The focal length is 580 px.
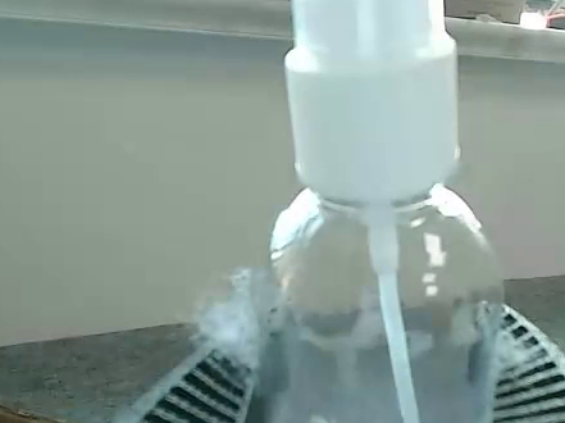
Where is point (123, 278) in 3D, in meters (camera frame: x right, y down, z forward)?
(-0.126, 0.054, 0.473)

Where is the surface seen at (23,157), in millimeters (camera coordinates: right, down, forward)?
(-180, -38, 422)

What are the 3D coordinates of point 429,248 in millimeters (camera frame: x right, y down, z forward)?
(25, 6, 95)

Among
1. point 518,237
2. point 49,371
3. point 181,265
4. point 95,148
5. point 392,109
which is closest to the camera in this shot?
point 392,109

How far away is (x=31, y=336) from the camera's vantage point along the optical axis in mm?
429

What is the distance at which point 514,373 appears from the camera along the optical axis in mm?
95

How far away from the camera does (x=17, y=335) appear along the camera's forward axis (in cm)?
43.1

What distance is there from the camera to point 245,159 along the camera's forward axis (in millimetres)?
483

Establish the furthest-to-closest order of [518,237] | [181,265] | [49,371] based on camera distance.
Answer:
1. [518,237]
2. [181,265]
3. [49,371]

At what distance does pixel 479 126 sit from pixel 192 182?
0.950ft

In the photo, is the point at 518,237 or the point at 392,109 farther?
the point at 518,237

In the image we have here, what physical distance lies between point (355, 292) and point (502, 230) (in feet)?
1.861

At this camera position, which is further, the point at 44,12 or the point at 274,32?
the point at 274,32

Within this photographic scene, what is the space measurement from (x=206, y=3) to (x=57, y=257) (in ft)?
0.714

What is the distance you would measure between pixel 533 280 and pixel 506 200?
105 mm

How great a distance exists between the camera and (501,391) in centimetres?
9.3

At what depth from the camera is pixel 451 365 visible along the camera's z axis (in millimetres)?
97

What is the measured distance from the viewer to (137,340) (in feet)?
1.401

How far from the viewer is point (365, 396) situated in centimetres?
10.1

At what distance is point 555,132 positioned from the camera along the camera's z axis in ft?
1.980

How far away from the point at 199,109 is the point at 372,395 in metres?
0.382

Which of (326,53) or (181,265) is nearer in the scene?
(326,53)

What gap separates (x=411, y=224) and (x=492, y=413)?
0.107ft
